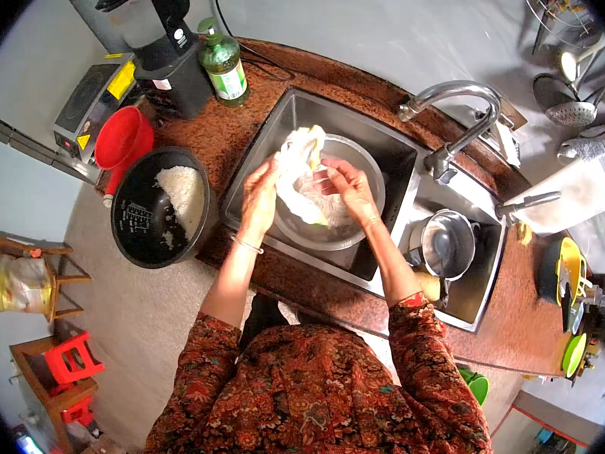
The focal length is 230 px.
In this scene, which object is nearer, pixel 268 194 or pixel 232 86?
pixel 268 194

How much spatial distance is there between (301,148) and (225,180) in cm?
25.2

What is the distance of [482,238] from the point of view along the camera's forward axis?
634 mm

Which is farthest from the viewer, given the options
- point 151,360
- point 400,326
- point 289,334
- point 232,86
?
point 151,360

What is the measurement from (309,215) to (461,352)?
0.593 m

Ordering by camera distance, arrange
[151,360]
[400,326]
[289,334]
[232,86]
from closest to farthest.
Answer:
[400,326], [289,334], [232,86], [151,360]

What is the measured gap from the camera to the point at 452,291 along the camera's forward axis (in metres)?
0.751

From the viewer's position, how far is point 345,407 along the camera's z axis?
183 mm

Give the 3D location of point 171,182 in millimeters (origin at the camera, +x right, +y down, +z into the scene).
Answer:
(-293, -99, 456)

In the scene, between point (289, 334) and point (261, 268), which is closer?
point (289, 334)

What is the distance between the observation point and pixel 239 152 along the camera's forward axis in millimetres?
548

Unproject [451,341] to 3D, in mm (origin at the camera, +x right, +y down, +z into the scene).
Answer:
(414, 319, 494)

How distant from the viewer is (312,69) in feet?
1.783

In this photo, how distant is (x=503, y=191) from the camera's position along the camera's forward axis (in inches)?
21.26

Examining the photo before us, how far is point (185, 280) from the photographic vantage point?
1291 mm

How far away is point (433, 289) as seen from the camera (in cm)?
59.5

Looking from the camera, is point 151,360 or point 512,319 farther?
point 151,360

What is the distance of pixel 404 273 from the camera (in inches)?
14.06

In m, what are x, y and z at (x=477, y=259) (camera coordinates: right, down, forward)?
(0.627, 0.114, 0.661)

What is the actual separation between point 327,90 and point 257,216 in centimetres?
45.4

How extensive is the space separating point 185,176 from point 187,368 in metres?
0.379

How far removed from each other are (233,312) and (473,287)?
835 mm

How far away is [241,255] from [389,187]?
1.566 feet
